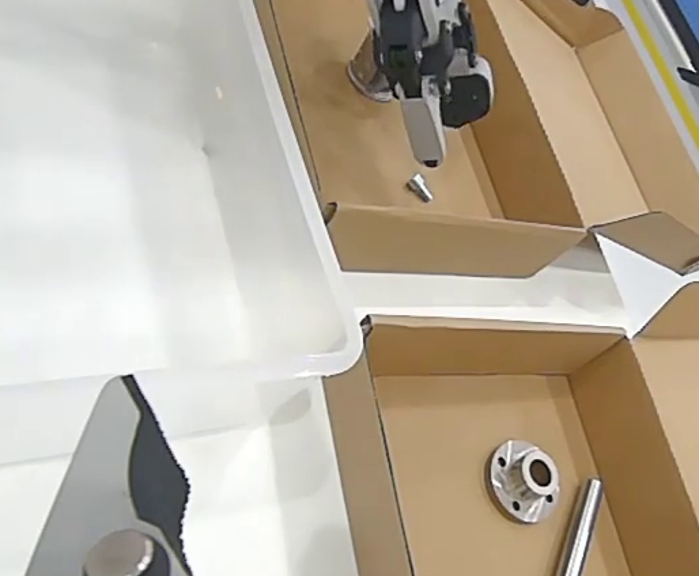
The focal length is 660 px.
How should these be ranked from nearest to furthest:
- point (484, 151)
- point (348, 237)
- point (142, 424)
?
point (142, 424) → point (348, 237) → point (484, 151)

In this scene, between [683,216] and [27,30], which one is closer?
[27,30]

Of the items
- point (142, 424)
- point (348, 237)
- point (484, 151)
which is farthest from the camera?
point (484, 151)

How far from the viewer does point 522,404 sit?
44.4 cm

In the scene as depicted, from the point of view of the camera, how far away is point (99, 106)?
1.427 feet

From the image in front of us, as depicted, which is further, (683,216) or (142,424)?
(683,216)

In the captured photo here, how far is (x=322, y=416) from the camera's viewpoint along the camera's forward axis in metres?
0.382

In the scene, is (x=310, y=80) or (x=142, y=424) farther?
(x=310, y=80)

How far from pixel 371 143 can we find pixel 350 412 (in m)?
0.231

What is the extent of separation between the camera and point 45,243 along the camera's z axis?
0.378 meters

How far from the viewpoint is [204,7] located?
44.0 cm

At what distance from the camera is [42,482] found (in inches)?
12.40

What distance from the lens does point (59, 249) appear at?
1.247 feet

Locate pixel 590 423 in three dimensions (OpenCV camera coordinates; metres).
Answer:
(0.167, 0.099, 0.444)

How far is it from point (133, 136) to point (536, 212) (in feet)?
0.954

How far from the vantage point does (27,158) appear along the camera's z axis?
1.309ft

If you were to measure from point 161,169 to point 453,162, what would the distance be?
232 mm

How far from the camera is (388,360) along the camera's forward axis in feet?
1.306

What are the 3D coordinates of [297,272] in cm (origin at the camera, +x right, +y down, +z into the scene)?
(-2.7, -0.6, 35.2)

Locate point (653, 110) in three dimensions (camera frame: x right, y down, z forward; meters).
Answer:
(0.312, -0.185, 0.645)

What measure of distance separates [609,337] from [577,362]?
0.037 m

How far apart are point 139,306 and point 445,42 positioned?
23.0 cm

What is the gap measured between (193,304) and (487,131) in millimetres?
305
